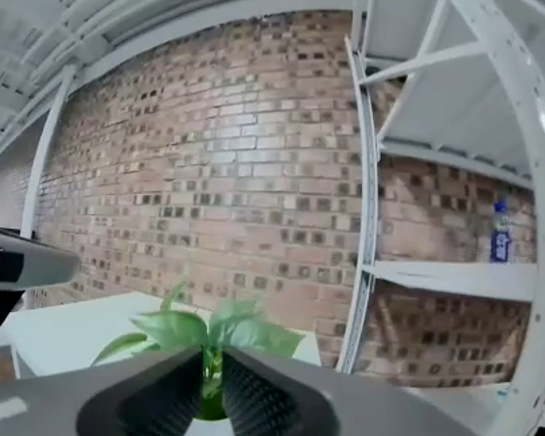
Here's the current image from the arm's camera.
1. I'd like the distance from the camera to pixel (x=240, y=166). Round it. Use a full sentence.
Pixel (x=240, y=166) appears at a camera distance of 81 cm.
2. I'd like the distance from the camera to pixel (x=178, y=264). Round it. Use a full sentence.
Pixel (x=178, y=264) appears at a camera distance of 77 cm.
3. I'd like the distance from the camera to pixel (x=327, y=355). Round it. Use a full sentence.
Pixel (x=327, y=355) appears at a camera distance of 64 cm.
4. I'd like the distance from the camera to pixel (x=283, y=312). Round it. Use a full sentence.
Pixel (x=283, y=312) appears at a camera distance of 69 cm.
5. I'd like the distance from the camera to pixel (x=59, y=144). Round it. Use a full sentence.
Pixel (x=59, y=144) appears at a camera distance of 109 cm.
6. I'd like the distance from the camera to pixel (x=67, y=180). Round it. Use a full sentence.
Pixel (x=67, y=180) appears at a camera distance of 98 cm.
